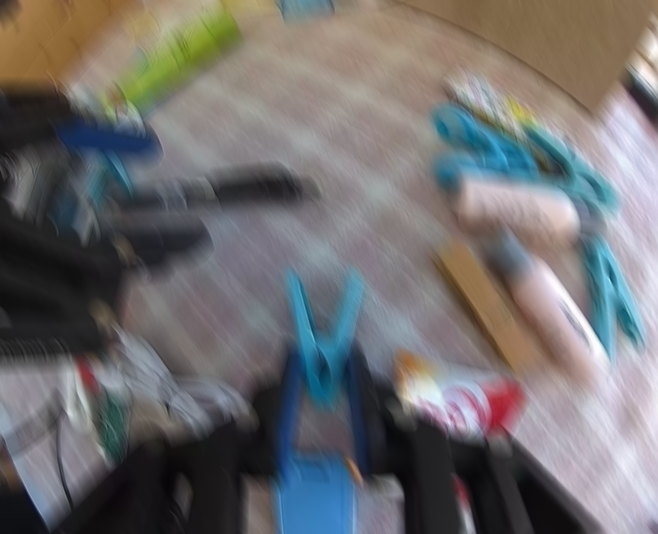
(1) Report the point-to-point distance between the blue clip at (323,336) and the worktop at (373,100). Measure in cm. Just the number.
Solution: 12.9
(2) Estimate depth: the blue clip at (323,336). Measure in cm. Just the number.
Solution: 12.6
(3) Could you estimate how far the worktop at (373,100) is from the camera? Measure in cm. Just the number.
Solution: 15.9
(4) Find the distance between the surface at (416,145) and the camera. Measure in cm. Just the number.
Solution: 15.0
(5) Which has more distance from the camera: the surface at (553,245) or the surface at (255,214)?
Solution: surface at (255,214)
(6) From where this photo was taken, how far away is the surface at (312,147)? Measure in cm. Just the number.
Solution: 16.2
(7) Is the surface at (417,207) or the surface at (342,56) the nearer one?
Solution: surface at (417,207)
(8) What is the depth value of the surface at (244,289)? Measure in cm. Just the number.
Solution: 15.3
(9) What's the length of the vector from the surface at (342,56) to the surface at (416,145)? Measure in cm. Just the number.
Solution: 8.2
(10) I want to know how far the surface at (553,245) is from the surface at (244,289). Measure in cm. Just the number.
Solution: 15.5
